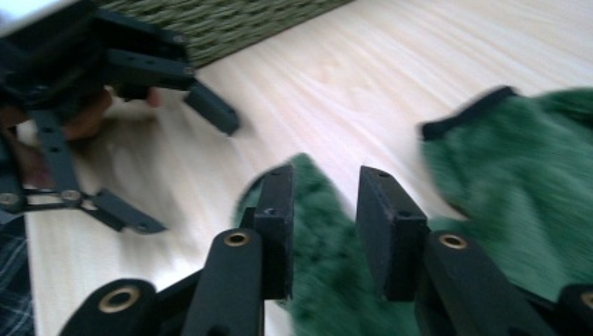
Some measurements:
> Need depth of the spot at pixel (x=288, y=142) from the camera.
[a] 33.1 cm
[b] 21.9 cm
b
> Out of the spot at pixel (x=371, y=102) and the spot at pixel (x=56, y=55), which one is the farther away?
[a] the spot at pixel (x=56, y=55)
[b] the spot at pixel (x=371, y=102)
b
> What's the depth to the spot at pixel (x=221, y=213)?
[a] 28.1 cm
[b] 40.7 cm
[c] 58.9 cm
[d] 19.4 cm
d
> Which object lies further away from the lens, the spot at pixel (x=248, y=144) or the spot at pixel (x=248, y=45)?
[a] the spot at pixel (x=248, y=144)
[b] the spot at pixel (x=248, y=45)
b
